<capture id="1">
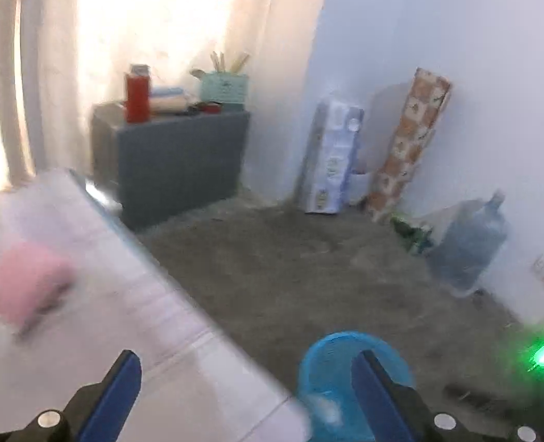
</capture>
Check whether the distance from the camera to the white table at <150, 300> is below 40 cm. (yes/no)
yes

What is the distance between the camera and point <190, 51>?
114.7 cm

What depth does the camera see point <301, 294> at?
99.3 cm

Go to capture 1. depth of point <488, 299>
124.8 cm

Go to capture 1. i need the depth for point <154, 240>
104.1 cm

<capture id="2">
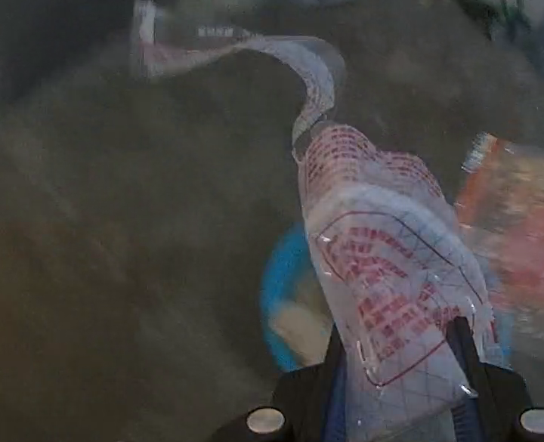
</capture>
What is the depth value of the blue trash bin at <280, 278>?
46.3 cm

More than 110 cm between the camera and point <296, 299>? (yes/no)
no

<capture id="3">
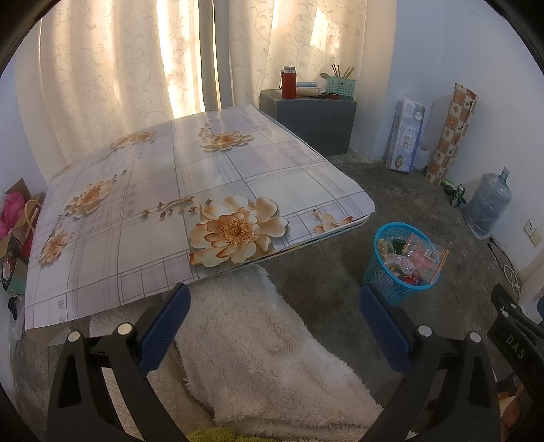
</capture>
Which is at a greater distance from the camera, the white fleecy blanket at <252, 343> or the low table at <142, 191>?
the low table

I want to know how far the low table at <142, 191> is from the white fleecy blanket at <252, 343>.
27.6 cm

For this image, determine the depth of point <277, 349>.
17.0 cm

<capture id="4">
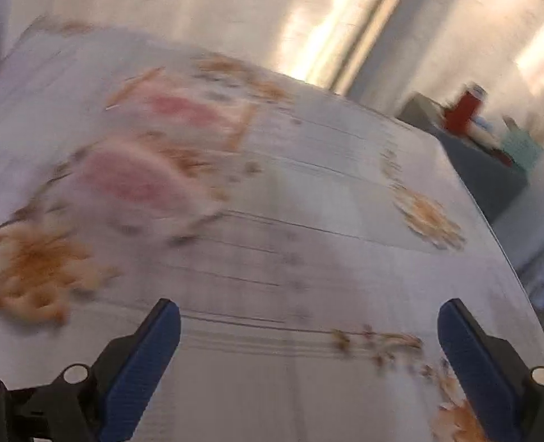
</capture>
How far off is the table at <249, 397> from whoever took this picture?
17.4 cm

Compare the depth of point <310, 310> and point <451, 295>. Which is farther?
point <451, 295>

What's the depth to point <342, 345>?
22.0 cm

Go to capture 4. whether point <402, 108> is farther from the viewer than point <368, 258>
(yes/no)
yes

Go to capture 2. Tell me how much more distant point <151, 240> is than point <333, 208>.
59.5 cm

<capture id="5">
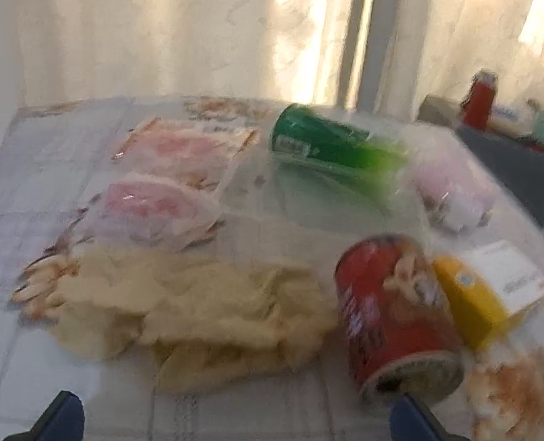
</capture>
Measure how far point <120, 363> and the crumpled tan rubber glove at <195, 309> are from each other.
5.7 cm

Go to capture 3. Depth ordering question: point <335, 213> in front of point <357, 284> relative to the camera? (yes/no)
yes

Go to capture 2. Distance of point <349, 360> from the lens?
10.0 cm

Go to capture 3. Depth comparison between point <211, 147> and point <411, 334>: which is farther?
point <211, 147>

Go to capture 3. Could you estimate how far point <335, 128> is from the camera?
111.7 cm

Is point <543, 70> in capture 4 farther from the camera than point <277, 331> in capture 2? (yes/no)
yes

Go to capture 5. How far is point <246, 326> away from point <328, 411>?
6.9 cm

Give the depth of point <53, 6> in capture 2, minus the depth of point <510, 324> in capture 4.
50.6 cm

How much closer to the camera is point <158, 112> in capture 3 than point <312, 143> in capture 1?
46.2 cm

